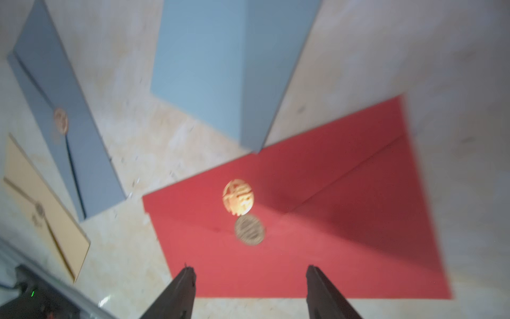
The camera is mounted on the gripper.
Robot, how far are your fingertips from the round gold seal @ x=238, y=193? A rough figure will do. 2 inches.
